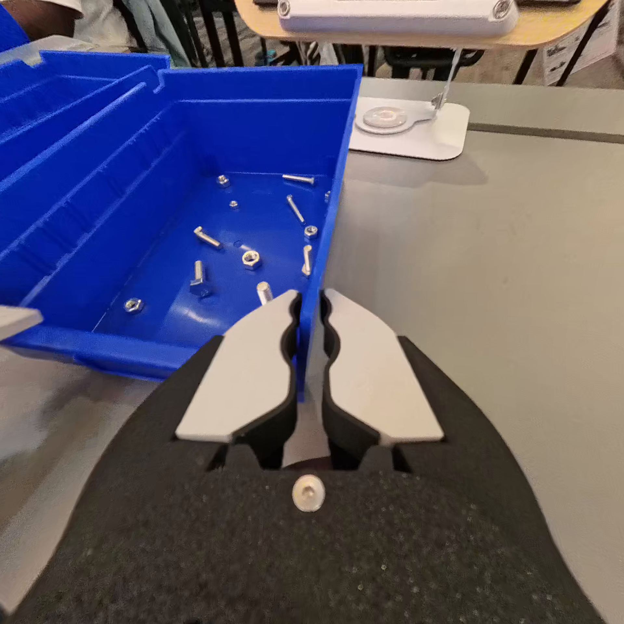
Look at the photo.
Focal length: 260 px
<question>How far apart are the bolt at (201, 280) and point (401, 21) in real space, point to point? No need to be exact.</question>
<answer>11 in.</answer>
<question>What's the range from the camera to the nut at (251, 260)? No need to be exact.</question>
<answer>10 in.</answer>
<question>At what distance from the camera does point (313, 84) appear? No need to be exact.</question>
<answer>10 in.</answer>
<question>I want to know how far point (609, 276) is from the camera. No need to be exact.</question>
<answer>9 in.</answer>
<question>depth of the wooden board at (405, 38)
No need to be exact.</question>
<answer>10 in.</answer>
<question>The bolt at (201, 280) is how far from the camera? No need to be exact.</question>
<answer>9 in.</answer>
